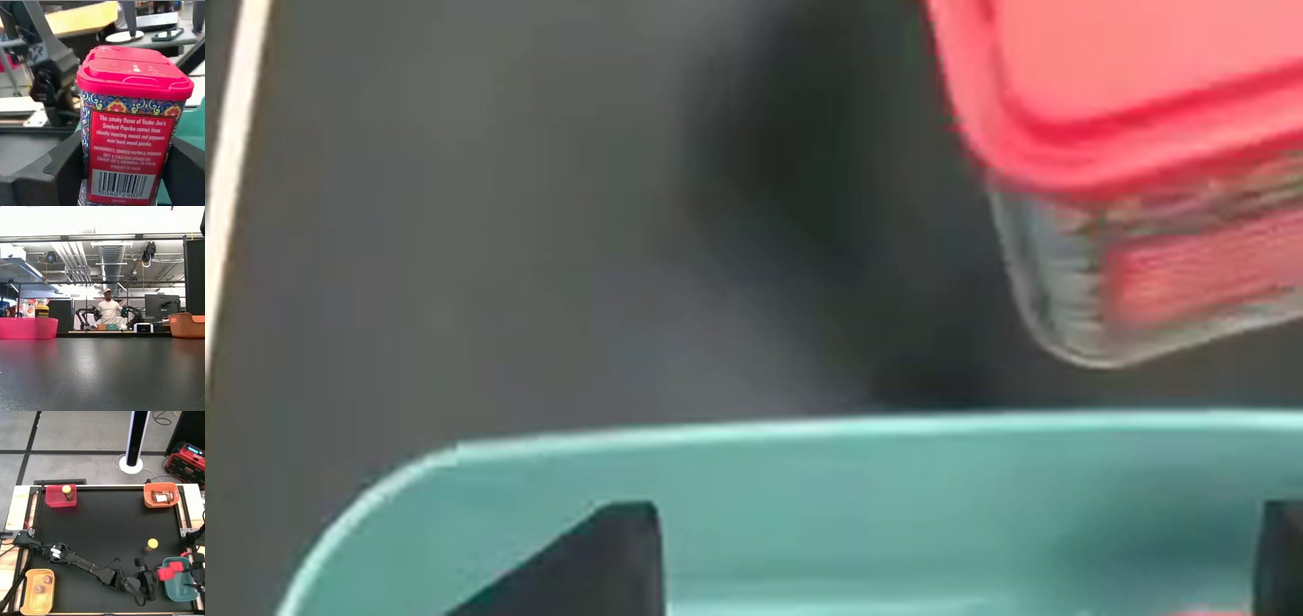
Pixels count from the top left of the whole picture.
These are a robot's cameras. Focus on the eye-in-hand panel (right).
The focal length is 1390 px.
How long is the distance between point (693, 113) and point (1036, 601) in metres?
0.141

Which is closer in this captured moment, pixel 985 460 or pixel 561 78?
pixel 985 460

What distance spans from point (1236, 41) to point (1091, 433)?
0.122m

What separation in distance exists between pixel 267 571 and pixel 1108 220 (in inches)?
9.07

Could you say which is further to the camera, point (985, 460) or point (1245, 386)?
point (1245, 386)

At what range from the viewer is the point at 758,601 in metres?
0.297

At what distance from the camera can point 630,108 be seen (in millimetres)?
342

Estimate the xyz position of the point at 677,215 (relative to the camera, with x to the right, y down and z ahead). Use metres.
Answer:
(-0.017, -0.022, 0.332)

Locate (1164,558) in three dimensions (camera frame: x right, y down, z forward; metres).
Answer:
(0.086, 0.052, 0.284)

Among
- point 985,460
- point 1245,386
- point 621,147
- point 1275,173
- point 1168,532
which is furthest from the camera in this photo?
point 621,147

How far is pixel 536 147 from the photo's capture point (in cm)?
34.0

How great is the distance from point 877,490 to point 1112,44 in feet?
0.461

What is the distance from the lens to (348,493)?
12.30 inches

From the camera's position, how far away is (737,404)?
0.316 metres

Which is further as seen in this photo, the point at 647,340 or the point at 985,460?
the point at 647,340

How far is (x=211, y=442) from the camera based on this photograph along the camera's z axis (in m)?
0.318

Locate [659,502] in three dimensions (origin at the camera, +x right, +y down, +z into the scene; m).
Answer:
(-0.016, 0.035, 0.253)

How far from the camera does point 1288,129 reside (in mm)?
122

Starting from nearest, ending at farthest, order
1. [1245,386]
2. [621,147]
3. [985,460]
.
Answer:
[985,460] < [1245,386] < [621,147]

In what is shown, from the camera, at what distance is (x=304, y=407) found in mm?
319

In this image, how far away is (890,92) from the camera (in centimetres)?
34.2

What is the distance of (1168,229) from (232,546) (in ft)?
0.775

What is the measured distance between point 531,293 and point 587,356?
21 mm
